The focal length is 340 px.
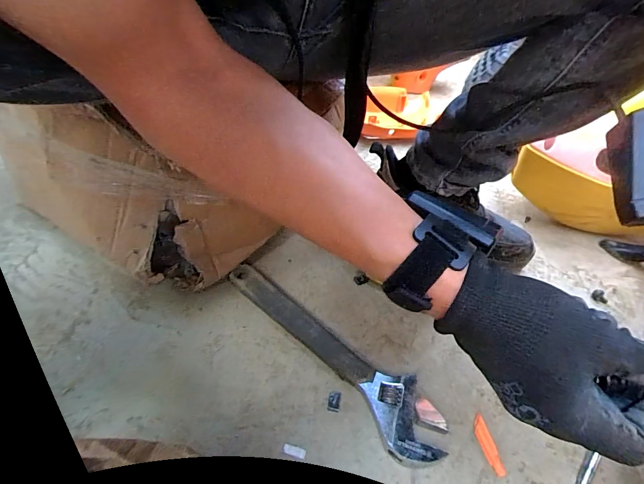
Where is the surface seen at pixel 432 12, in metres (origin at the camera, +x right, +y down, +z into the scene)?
(0.097, -0.202, 0.303)

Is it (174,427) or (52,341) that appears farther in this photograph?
(52,341)

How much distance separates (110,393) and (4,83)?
0.890ft

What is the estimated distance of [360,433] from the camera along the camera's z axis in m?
0.323

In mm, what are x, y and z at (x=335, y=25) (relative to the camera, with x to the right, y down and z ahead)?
(12, -196, 311)

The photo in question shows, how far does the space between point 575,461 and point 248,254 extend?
1.297 ft

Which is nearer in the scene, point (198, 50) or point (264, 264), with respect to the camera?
point (198, 50)

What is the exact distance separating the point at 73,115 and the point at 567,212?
676 mm

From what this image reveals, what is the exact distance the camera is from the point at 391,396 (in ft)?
1.105

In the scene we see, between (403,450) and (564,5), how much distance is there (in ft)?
1.259

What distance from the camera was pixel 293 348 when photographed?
37.7cm

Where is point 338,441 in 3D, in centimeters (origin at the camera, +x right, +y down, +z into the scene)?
(1.5, 18.4, 31.7)

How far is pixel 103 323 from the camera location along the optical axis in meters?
0.373

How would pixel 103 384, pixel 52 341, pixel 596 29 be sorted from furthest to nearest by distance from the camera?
1. pixel 52 341
2. pixel 103 384
3. pixel 596 29

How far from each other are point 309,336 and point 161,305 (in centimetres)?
17.4

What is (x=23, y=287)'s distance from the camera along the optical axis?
0.404 metres

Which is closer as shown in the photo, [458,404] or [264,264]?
[458,404]

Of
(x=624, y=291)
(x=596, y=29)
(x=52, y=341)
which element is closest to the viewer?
(x=596, y=29)

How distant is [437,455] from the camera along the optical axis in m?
0.300

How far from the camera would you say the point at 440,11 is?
0.984 ft

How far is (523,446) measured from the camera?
0.328 m

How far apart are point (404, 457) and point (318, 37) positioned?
0.384 meters

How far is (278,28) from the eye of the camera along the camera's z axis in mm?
300
